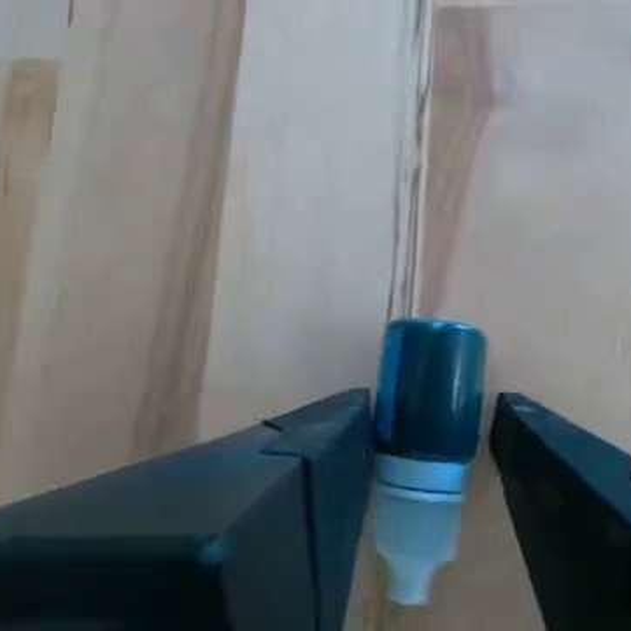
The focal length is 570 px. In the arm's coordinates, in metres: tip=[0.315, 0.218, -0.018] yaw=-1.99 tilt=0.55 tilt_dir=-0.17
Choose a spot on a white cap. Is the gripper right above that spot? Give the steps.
White cap: pixel (418, 523)
Spot straight below the gripper: (443, 411)
Gap right in the picture ≈ -0.002 m
Gap up in the picture ≈ -0.015 m
Picture right, in the arm's axes = (cos(yaw), sin(yaw)) = (cos(-1.99), sin(-1.99)) = (-0.407, -0.913)
Picture up, in the arm's axes = (-sin(yaw), cos(yaw)) = (0.913, -0.407)
Move = gap right × picture right + gap up × picture up = -0.002 × (-0.407, -0.913) + (-0.015) × (0.913, -0.407) = (-0.013, 0.008) m
Target = tip + move = (0.315, 0.218) + (-0.013, 0.008) = (0.302, 0.226) m
Length of the move = √((-0.013)² + 0.008²) = 0.015 m
Lined up (within 0.02 m)? 0.015 < 0.02, so yes
